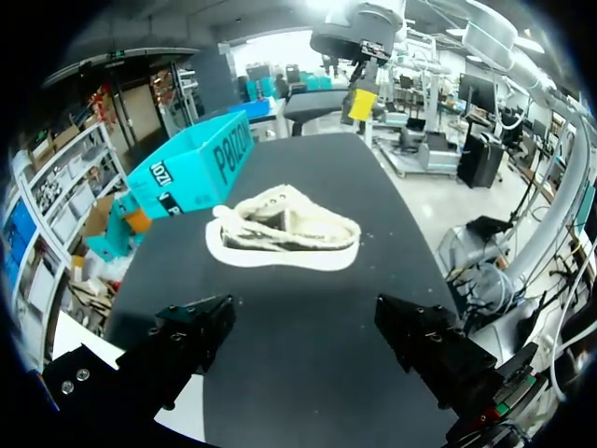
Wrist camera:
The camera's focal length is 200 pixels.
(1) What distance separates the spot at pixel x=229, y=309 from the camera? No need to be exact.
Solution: 9cm
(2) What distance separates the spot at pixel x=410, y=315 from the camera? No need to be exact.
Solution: 7cm
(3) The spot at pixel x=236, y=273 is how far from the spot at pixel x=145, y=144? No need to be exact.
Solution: 322cm
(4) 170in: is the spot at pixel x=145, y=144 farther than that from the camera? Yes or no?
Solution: no
